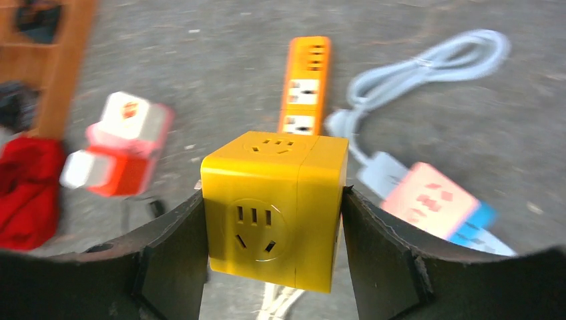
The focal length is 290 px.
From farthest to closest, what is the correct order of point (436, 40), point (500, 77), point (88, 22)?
1. point (88, 22)
2. point (436, 40)
3. point (500, 77)

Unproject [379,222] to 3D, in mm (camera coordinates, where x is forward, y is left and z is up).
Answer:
(96, -33, -21)

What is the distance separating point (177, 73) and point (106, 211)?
10.52 inches

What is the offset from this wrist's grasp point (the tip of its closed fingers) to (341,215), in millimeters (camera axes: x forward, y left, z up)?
(-9, -31, -10)

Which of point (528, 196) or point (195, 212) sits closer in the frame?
point (195, 212)

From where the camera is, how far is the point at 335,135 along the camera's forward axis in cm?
36.7

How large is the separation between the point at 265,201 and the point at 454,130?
31.5 cm

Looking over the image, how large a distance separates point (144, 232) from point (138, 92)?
49.7 centimetres

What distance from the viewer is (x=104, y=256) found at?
0.202ft

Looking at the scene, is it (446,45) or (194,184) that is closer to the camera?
(446,45)

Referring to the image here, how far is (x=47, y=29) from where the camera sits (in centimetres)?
52.3

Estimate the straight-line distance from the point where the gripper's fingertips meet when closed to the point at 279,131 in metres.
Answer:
0.272

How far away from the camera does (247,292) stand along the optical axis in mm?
394

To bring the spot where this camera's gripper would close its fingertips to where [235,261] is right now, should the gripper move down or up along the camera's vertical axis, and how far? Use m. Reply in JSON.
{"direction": "down", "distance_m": 0.029}

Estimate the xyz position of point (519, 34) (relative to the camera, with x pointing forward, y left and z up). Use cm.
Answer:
(33.6, -28.0, 14.9)

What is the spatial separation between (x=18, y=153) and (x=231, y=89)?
15.83 inches

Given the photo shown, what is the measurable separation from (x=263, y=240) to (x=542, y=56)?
1.299ft

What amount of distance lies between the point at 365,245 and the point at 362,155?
0.263m

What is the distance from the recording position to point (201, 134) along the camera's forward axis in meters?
0.457

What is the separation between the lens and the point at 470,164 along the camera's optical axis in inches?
13.08

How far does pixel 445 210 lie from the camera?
25.4 cm

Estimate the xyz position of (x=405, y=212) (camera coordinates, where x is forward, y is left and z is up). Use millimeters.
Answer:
(266, -115, -48)

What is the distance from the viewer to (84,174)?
349mm

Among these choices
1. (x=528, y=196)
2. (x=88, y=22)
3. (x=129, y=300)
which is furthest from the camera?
(x=88, y=22)

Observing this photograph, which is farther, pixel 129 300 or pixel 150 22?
pixel 150 22

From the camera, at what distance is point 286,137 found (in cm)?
15.6

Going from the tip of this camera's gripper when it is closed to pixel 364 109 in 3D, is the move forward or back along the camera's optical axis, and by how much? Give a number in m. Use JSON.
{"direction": "forward", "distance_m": 0.201}
